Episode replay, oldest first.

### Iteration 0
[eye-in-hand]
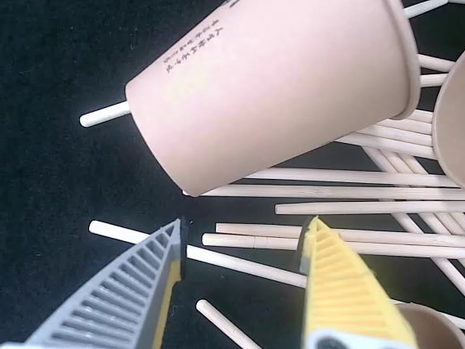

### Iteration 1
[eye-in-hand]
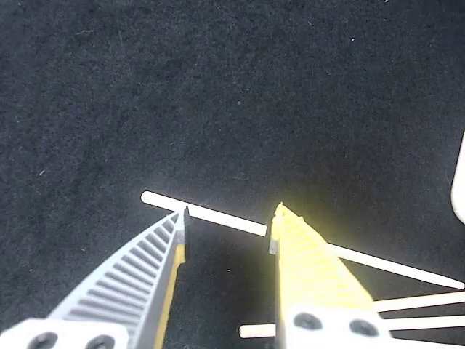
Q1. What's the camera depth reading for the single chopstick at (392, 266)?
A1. Close to 18.8 centimeters.

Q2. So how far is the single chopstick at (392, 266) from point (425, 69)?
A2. approx 12.4 centimeters

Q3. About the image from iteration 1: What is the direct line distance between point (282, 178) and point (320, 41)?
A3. Around 8.5 centimeters, point to point.

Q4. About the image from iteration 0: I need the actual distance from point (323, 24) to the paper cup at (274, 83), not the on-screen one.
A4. 2.3 centimeters or so.

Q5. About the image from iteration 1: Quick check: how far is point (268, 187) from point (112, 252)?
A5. Looks like 8.5 centimeters.

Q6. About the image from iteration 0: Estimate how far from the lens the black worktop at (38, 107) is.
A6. Approximately 17.9 centimeters.

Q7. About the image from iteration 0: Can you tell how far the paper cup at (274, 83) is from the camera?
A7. Estimated at 12.3 centimeters.

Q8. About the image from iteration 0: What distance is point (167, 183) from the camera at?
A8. Its depth is about 18.0 centimeters.

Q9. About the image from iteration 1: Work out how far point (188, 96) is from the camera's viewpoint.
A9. Roughly 17.4 centimeters.

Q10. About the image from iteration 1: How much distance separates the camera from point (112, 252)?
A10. Roughly 15.8 centimeters from the viewpoint.

